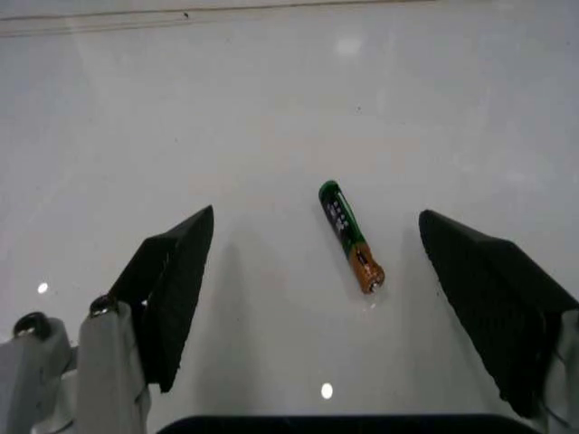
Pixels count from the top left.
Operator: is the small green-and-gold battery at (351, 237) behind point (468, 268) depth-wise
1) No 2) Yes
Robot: 2) Yes
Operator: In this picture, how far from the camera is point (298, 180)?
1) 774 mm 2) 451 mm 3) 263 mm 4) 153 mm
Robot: 4) 153 mm
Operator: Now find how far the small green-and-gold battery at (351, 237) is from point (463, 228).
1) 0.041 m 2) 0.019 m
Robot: 1) 0.041 m
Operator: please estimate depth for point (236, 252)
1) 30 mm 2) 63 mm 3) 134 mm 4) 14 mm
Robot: 3) 134 mm
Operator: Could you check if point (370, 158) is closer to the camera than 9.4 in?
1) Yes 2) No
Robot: 1) Yes
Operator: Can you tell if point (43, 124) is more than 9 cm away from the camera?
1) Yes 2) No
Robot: 1) Yes
